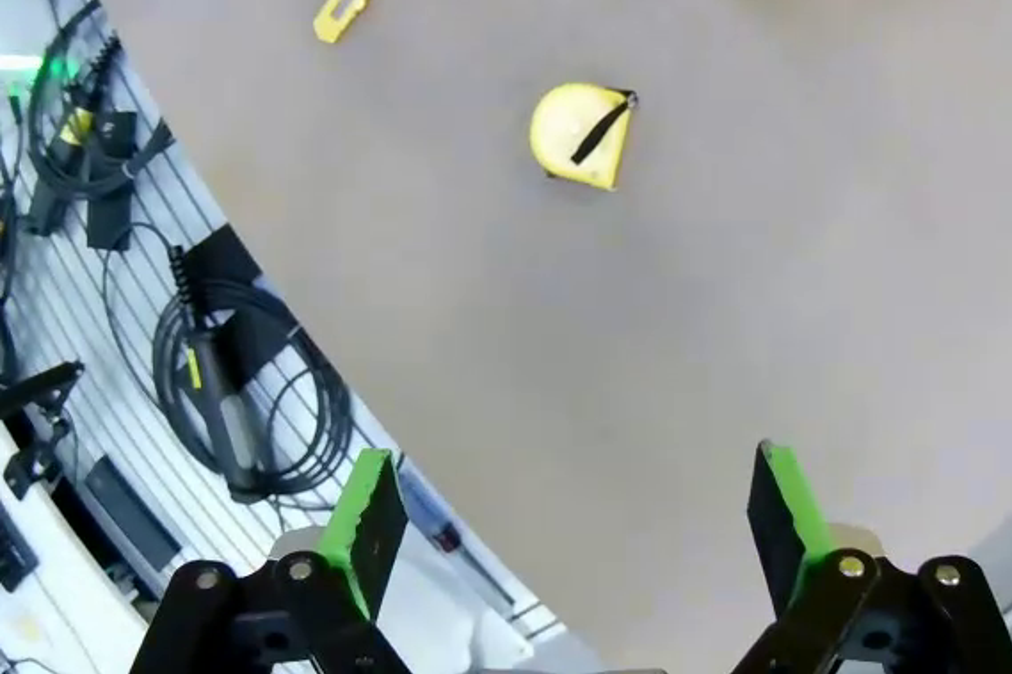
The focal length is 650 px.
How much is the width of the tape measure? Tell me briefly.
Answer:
Something like 5.9 cm.
